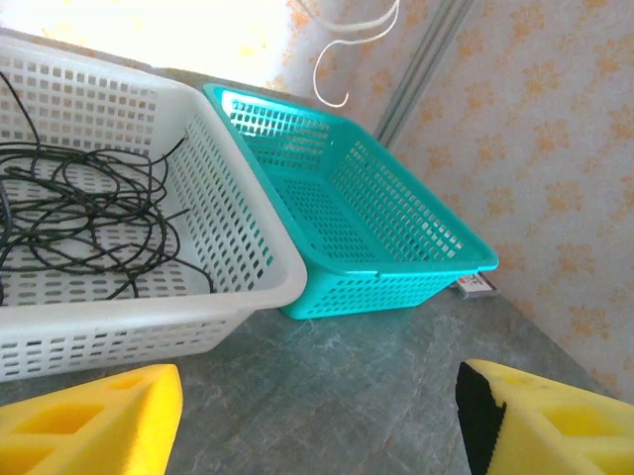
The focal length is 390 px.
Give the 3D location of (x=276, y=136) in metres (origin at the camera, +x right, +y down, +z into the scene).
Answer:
(-0.053, -0.153, 0.580)

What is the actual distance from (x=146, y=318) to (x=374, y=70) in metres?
0.640

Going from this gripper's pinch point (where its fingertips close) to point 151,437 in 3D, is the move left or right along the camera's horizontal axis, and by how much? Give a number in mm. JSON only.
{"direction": "left", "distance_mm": 35}

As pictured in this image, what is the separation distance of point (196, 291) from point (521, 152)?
552mm

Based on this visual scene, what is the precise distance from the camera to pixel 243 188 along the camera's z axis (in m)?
0.340

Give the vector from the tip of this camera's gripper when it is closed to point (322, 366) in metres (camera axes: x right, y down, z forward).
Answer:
(0.008, 0.081, 0.256)

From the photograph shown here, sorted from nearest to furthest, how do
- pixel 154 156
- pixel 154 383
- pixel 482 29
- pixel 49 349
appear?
pixel 154 383
pixel 49 349
pixel 154 156
pixel 482 29

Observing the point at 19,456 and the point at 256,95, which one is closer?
the point at 19,456

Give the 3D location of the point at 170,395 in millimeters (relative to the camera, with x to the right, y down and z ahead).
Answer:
(-33, 36, 90)

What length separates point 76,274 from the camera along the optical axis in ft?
1.022

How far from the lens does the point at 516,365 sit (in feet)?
1.540

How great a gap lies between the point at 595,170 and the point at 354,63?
40.5cm

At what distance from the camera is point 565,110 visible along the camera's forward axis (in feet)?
1.880

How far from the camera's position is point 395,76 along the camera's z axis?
28.88 inches

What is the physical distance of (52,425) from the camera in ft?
0.237

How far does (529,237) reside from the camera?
24.49 inches

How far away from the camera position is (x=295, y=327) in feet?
1.227

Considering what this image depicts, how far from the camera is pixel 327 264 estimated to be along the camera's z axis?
0.289 m

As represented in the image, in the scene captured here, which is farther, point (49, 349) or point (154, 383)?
point (49, 349)

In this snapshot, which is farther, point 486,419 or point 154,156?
point 154,156

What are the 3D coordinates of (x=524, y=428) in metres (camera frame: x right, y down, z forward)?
(0.035, 0.032, 0.064)

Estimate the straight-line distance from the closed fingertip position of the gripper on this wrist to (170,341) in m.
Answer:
0.197

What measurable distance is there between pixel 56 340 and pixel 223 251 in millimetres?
152

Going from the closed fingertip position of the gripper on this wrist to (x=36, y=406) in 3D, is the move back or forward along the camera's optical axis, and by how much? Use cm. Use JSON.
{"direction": "back", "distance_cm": 2.2}

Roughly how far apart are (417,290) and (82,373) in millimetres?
313

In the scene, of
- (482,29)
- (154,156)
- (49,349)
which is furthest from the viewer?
(482,29)

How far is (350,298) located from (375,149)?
29.1 centimetres
